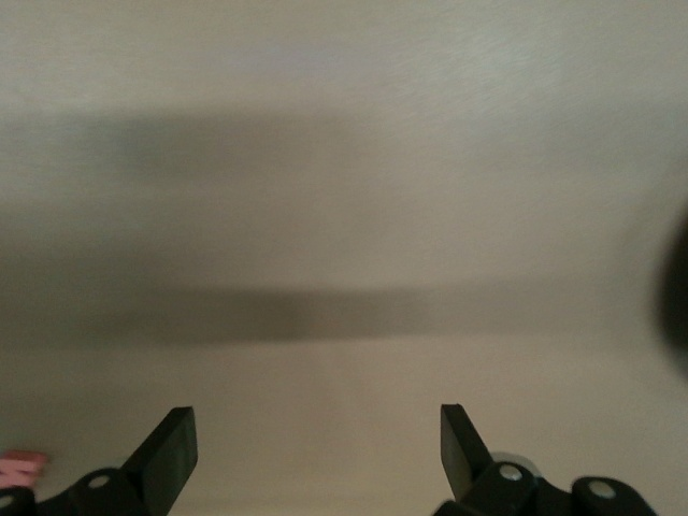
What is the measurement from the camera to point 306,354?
0.25 metres

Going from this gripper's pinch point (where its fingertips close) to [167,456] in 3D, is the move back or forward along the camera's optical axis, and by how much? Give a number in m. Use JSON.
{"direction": "back", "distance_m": 0.039}

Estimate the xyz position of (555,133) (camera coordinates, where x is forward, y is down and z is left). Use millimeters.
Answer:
(212, -65, -107)

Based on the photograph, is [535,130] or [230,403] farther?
[230,403]

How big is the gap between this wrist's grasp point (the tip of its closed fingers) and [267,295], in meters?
0.09

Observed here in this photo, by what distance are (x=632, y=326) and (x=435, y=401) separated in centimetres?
12.9

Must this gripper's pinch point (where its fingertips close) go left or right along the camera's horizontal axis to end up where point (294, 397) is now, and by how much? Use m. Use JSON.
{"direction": "left", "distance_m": 0.022}

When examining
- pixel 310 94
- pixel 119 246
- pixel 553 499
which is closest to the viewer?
pixel 553 499

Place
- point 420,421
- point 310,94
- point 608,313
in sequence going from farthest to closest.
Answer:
point 420,421, point 608,313, point 310,94

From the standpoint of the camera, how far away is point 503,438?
278mm

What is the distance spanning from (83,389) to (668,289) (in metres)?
0.36

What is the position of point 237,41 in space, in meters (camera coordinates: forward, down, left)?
(0.193, -0.102, 0.051)

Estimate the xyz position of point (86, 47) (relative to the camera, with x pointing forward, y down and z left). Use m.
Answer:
(0.193, -0.099, 0.122)

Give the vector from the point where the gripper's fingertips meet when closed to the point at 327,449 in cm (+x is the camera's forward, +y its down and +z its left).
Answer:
(11.4, 6.8, 0.2)

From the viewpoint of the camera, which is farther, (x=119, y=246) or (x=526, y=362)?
(x=526, y=362)

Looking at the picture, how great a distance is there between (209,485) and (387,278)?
7.62 inches

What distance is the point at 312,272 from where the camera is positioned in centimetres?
23.4

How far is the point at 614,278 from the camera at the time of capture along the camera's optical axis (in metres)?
0.24

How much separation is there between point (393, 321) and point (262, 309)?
77mm

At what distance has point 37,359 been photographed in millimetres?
248

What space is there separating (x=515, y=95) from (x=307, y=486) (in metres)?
0.28

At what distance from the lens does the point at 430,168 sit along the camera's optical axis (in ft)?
0.71

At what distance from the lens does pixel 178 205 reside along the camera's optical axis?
8.62 inches

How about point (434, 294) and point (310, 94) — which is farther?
point (434, 294)

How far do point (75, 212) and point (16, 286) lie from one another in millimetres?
60

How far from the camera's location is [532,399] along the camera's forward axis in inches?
10.57

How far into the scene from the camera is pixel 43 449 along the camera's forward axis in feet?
0.89
